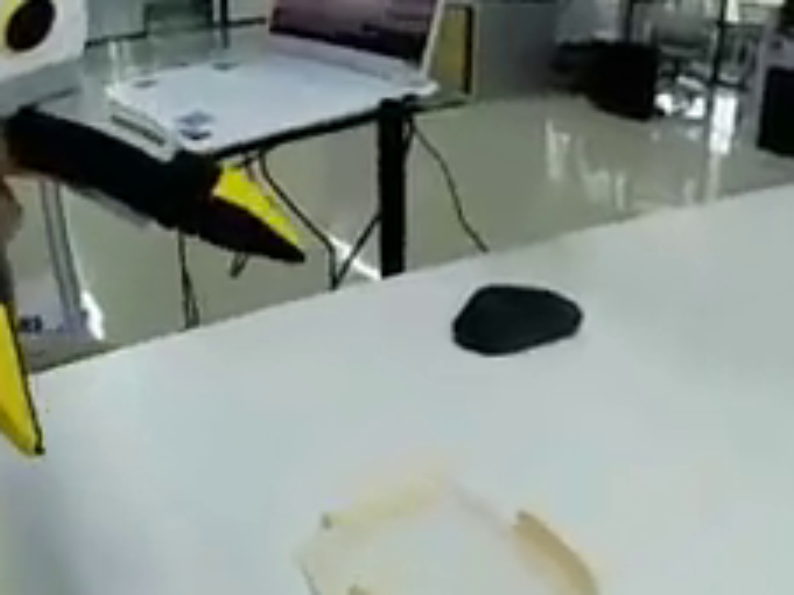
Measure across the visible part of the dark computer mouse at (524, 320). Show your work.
Actual size ≈ 9.6 cm
Opposite edges: (456, 320), (578, 320)
Size in the image = 578 - 456 = 122 px
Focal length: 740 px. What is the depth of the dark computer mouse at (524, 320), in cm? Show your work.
Depth = focal length × actual size / size in the image = 740 × 9.6 / 122 = 58.2 cm
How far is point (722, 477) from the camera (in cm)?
42.9
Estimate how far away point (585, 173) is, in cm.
359.8
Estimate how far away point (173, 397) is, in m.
0.469
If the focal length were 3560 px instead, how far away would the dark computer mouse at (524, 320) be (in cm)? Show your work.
Depth = focal length × actual size / size in the image = 3560 × 9.6 / 122 = 280.1 cm
